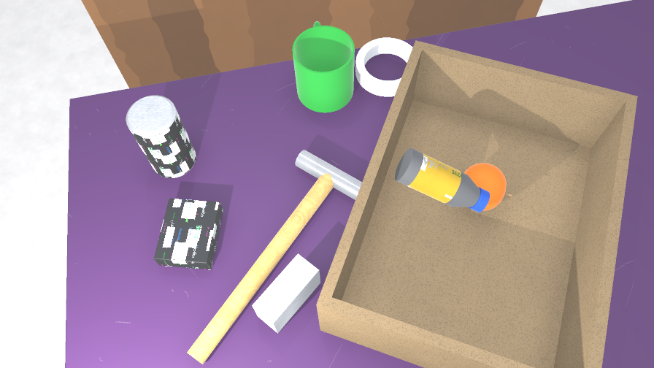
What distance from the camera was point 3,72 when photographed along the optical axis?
1940 millimetres

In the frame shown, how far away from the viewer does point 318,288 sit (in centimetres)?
74.6

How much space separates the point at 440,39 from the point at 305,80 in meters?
0.27

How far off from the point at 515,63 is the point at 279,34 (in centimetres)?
58.5

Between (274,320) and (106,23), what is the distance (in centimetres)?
80.5

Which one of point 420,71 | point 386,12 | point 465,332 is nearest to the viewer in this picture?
point 465,332

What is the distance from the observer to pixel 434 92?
2.782 ft

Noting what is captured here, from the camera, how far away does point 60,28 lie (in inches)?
79.92

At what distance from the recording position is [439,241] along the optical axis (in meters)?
0.77

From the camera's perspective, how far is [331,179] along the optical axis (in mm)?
796

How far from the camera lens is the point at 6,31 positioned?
2.03 metres

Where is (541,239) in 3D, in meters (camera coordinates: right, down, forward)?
(0.295, 0.076, 0.767)

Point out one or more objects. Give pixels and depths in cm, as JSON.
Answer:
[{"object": "can", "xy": [161, 136], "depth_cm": 73.3}, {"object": "bottle", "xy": [440, 181], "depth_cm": 69.4}, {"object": "box", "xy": [189, 234], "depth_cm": 75.8}, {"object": "mug", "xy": [324, 57], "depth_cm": 89.5}]

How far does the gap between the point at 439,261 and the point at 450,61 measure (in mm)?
277

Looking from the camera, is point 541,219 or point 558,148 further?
point 558,148

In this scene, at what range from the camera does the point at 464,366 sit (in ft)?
2.04

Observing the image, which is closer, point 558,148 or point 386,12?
point 558,148

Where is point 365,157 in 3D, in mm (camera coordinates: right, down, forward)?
(57, -40, 839)
